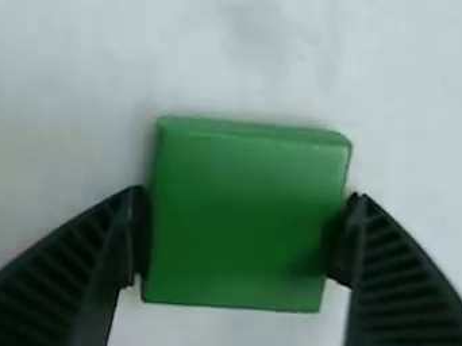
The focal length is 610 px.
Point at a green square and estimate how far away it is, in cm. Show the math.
Location: (242, 214)
Opposite edges: (148, 208), (346, 222)
Size in the image = √((346 − 148)² + (222 − 208)²) = 198 px
Physical size ≈ 3.6 cm
Depth = focal length × physical size / size in the image = 610 × 3.6 / 198 = 11.1 cm
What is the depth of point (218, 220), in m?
0.108
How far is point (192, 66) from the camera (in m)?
0.103
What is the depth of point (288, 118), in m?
0.107
